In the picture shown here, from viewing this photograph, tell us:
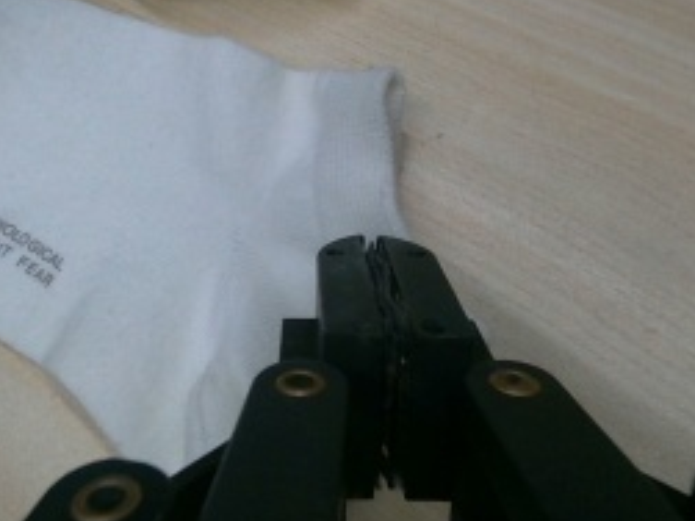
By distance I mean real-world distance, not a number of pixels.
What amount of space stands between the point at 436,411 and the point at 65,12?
0.142 metres

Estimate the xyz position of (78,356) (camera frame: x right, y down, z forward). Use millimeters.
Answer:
(-54, 19, 118)

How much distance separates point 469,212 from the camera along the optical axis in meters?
0.121

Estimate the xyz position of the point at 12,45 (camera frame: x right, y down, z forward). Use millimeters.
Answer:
(-86, -55, 148)

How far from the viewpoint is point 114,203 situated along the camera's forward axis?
0.130m

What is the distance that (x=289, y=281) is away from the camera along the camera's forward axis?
9.9cm

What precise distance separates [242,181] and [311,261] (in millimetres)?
26

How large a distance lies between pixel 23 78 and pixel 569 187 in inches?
5.12

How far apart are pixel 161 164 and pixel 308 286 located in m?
0.054

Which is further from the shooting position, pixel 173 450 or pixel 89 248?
pixel 89 248

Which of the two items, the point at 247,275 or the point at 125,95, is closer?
the point at 247,275

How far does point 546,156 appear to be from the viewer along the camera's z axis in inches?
4.86

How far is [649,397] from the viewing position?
0.105 meters

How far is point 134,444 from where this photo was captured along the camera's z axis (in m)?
0.105

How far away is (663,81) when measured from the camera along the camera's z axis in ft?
0.415

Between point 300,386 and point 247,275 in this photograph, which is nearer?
point 300,386

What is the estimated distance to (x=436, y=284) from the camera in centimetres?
8.4
